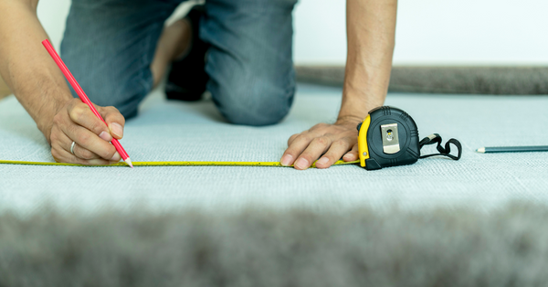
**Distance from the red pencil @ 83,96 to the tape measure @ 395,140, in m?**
0.355

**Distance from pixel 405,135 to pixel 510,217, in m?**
0.153

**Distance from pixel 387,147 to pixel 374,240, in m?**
0.158

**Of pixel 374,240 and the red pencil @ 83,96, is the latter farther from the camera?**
yes

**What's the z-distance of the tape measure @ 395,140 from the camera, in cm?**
50.0

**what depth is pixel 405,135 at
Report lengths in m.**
0.505

